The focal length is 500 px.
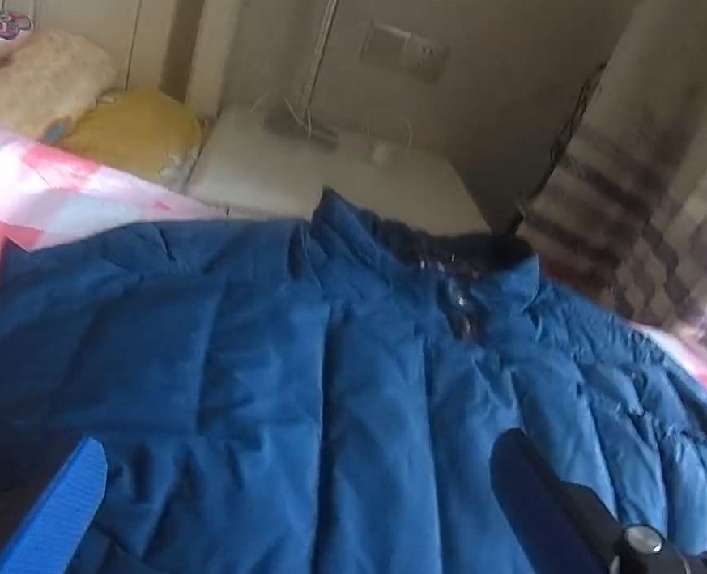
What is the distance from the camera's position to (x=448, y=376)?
0.776 feet

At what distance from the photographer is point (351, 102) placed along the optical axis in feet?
3.352

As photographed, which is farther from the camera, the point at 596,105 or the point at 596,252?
the point at 596,252

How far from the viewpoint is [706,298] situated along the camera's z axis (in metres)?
0.472

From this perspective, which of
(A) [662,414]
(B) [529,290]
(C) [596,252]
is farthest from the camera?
(C) [596,252]

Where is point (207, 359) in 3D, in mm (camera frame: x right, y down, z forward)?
(-56, 28, 186)

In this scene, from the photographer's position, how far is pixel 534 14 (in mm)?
923

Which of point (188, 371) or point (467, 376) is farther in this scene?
point (467, 376)

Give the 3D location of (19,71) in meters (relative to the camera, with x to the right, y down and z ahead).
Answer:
(-0.536, -0.364, 0.631)

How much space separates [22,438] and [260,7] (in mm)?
965

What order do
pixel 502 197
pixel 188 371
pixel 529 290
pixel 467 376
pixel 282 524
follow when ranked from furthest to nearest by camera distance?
pixel 502 197, pixel 529 290, pixel 467 376, pixel 188 371, pixel 282 524

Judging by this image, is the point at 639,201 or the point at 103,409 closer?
the point at 103,409

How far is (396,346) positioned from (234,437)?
0.100 meters

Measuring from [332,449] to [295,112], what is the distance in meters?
0.896

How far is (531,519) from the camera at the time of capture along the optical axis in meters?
0.098

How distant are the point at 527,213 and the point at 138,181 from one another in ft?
2.232

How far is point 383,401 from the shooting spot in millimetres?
209

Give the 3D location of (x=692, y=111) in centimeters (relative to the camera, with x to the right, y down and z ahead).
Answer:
(62.7, -32.0, 72.0)

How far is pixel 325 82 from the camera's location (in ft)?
3.245

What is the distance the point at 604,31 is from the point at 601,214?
47.7 cm

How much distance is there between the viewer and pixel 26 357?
0.164m

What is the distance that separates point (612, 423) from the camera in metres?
0.242

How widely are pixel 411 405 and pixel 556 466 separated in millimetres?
76
